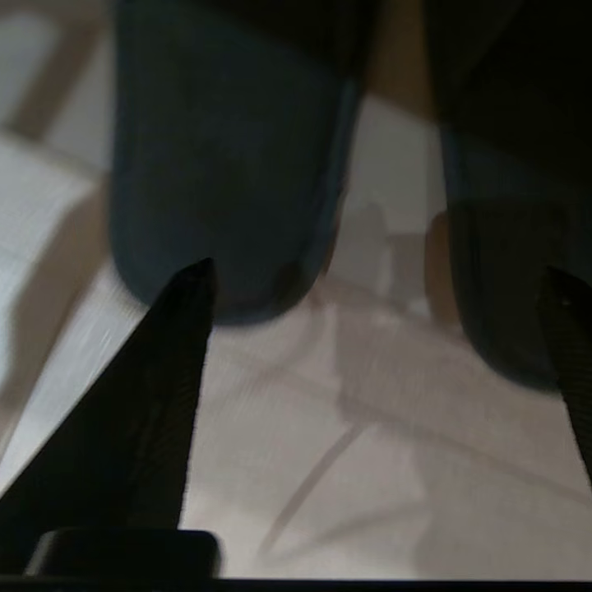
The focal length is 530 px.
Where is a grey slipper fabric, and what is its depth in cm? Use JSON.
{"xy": [239, 89], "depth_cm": 18.3}
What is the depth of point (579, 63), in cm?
19.8
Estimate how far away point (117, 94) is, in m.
0.18
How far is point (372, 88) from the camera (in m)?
0.19
